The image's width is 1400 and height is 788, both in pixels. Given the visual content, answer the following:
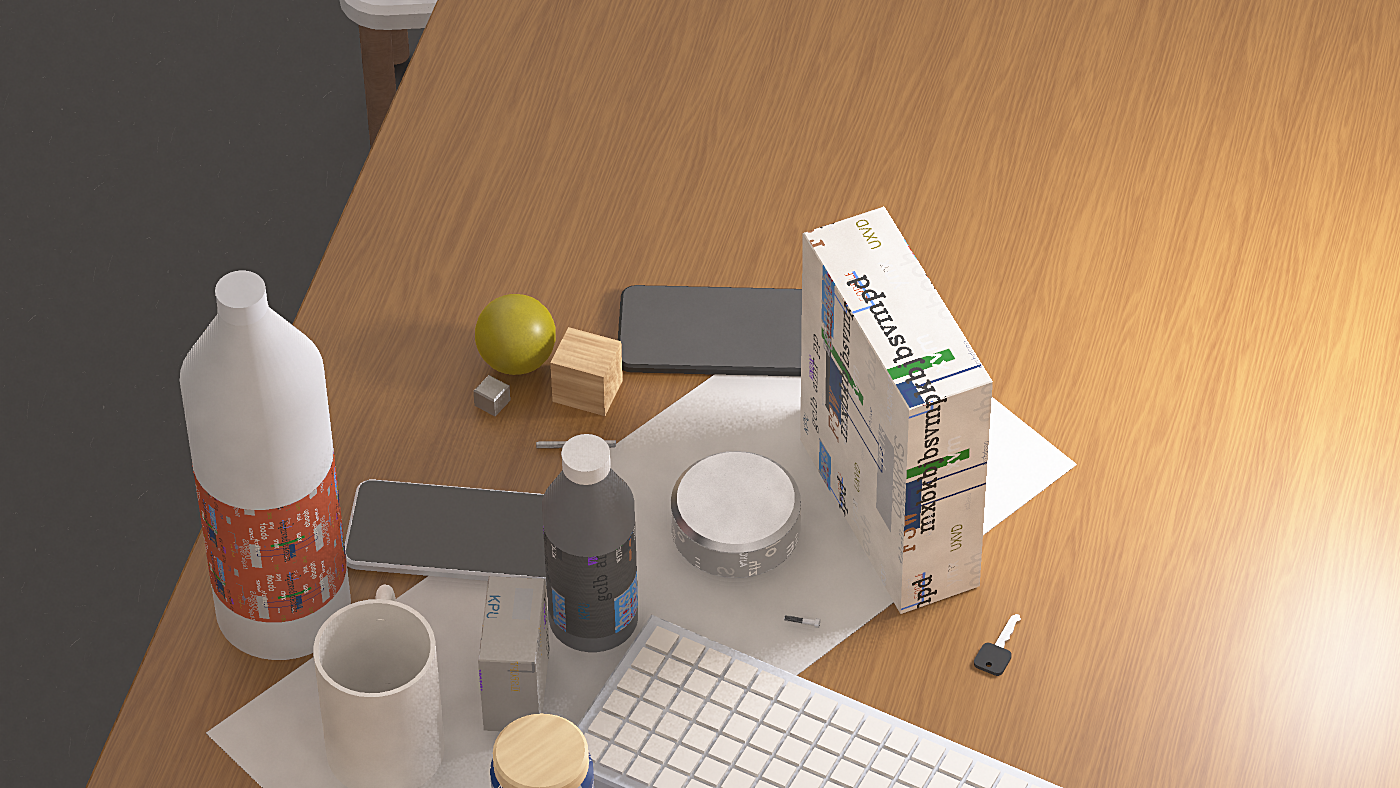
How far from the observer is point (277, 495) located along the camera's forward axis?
2.700m

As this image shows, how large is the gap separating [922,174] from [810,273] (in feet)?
1.064

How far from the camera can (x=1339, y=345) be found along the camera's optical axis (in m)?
2.989

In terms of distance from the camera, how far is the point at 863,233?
9.117ft

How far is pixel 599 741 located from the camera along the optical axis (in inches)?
108.70

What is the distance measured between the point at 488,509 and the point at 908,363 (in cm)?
33.9

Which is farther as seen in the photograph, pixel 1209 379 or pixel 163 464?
pixel 163 464

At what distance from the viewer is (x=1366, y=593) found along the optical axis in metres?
2.853

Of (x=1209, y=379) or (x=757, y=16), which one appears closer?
(x=1209, y=379)

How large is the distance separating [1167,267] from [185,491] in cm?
132.2

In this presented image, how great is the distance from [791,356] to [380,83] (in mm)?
1022

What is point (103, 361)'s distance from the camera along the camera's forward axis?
4177 mm

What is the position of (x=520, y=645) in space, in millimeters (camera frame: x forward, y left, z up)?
(2737, 112, -157)

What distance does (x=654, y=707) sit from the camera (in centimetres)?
277.7

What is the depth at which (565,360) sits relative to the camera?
2934 mm

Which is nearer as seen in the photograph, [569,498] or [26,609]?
[569,498]

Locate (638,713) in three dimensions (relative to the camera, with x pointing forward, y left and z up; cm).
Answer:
(277.5, 3.9, -20.2)

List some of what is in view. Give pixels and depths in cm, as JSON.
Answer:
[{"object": "phone", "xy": [445, 531], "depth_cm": 288.2}, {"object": "box", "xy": [513, 650], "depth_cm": 273.5}]
